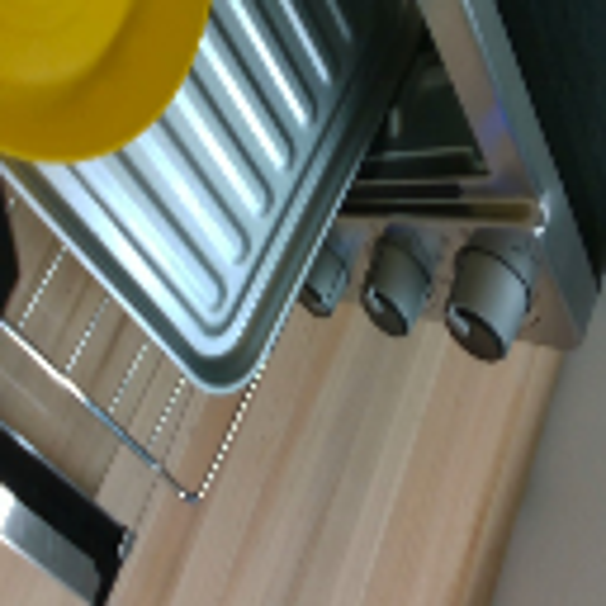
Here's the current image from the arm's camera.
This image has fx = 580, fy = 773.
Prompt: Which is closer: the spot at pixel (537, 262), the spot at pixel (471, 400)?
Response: the spot at pixel (537, 262)

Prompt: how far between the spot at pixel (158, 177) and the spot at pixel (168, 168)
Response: 0.2 in

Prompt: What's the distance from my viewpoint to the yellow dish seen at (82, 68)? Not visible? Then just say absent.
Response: 9.5 in

